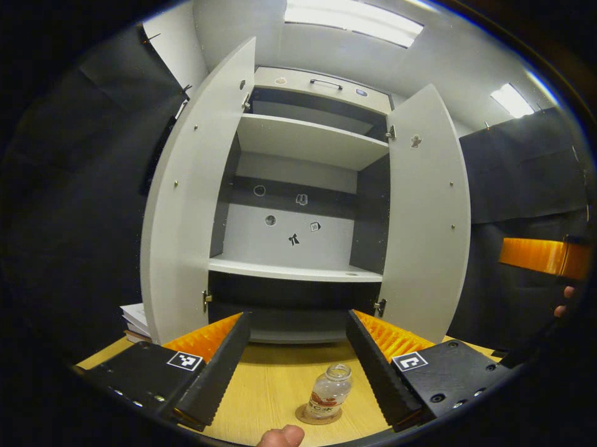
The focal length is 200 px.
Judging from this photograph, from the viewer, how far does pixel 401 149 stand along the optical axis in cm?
47.8

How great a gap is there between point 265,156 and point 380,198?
44.9 cm

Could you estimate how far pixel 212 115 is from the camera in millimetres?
259

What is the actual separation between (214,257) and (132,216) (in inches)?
21.83

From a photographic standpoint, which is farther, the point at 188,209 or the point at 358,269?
the point at 358,269

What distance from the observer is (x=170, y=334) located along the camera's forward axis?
18.5 centimetres

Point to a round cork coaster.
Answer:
[302, 413]

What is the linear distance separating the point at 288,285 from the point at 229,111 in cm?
64.4

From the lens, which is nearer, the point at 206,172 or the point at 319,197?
the point at 206,172

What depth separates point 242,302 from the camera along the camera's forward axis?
654 millimetres

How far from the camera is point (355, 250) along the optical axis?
2.332ft

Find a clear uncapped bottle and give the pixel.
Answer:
(329,391)

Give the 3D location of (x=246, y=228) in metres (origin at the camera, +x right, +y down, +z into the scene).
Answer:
(-0.184, 0.018, 0.684)

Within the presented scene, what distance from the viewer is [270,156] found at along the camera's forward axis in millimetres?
708

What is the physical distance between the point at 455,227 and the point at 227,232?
2.192 ft

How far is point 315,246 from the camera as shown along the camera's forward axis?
72.7cm

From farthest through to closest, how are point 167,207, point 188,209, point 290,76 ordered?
point 290,76, point 188,209, point 167,207

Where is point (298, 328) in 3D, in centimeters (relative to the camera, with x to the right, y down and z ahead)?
(-0.2, 34.6, 50.5)

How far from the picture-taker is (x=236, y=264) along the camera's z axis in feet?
1.576
